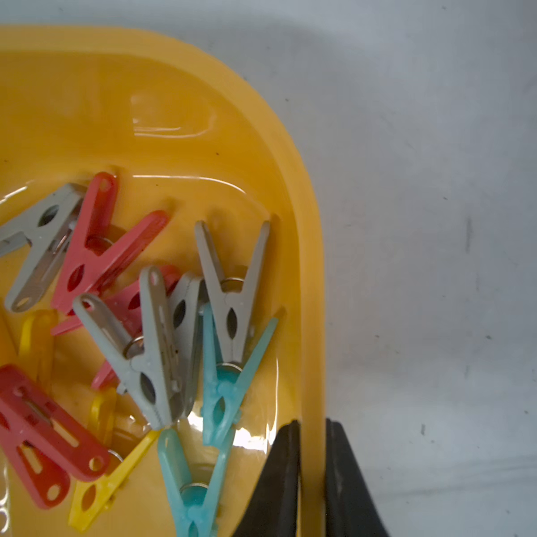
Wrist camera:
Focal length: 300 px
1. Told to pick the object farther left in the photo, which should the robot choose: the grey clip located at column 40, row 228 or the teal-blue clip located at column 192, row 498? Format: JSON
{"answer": "the grey clip"}
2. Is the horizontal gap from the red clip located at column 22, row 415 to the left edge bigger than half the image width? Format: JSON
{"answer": "no"}
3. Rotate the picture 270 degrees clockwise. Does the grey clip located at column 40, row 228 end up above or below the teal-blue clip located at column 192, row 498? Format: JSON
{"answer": "below"}
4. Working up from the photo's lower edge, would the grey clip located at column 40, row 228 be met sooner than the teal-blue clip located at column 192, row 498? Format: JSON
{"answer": "no"}
